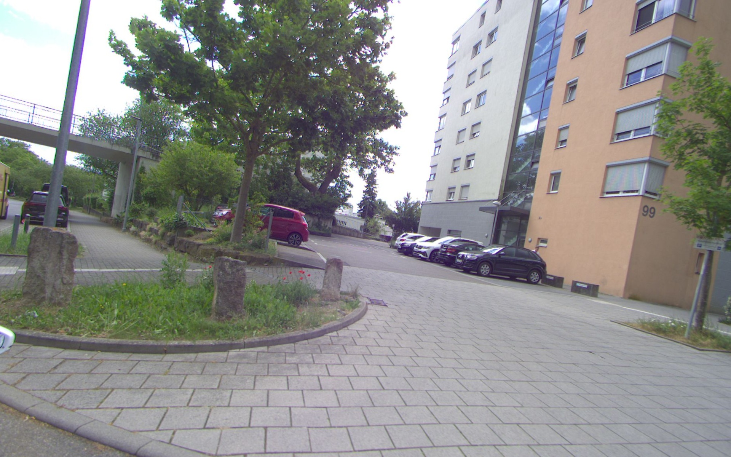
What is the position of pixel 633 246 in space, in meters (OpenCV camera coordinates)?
(12.36, 0.36, 17.43)

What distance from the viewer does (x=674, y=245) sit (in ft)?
59.1

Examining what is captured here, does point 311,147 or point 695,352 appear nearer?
point 695,352

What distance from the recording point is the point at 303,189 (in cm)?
3398

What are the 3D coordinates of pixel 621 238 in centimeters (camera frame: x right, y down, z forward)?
(1222, -1, 1805)

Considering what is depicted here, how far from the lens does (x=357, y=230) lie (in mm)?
49288

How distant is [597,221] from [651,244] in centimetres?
264

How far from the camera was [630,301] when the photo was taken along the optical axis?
16.3 m

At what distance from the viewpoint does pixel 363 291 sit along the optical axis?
26.2 feet

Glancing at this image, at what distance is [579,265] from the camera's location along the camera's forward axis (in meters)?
20.2

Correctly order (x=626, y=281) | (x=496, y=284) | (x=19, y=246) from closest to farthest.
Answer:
1. (x=19, y=246)
2. (x=496, y=284)
3. (x=626, y=281)

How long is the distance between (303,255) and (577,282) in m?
15.7

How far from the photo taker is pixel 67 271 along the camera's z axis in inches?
179

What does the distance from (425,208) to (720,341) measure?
35028 millimetres

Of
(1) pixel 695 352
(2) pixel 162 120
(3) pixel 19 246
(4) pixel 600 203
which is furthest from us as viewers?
(2) pixel 162 120

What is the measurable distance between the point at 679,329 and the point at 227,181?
63.9 ft

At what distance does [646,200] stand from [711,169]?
1132cm

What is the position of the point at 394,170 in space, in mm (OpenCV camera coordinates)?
(2659, -6375, 36656)

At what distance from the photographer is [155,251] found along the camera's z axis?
12736mm

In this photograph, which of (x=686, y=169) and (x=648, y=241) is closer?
(x=686, y=169)

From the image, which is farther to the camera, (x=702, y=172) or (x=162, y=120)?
(x=162, y=120)

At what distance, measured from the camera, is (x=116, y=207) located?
3038 cm

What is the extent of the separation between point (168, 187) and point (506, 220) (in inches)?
983
